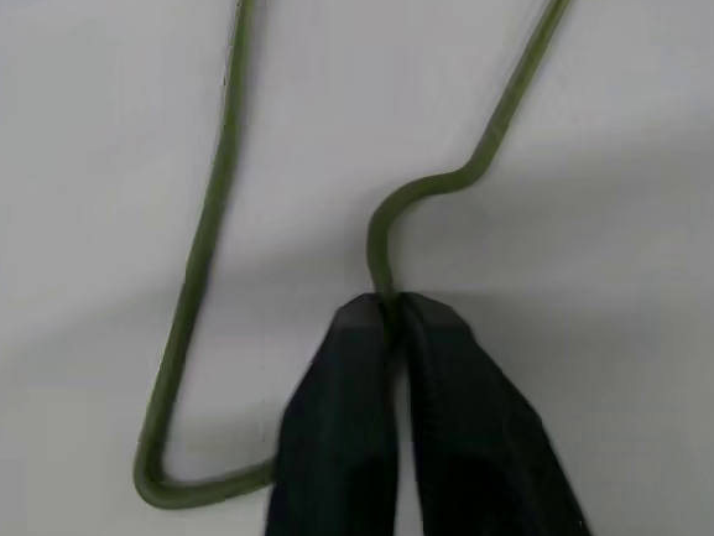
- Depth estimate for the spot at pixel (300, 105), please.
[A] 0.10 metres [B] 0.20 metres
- A
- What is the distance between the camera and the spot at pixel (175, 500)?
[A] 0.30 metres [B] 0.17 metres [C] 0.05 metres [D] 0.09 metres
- D
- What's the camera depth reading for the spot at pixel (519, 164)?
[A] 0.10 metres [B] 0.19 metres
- A
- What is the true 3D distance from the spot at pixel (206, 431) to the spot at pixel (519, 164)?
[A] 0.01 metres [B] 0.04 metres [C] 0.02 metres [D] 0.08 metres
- D
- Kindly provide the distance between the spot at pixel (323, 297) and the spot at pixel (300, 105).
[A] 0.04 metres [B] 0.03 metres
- A
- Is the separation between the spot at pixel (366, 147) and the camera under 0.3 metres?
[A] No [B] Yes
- B
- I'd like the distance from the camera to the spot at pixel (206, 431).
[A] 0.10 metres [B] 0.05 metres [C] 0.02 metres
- A
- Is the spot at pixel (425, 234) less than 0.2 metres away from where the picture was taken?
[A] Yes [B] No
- A
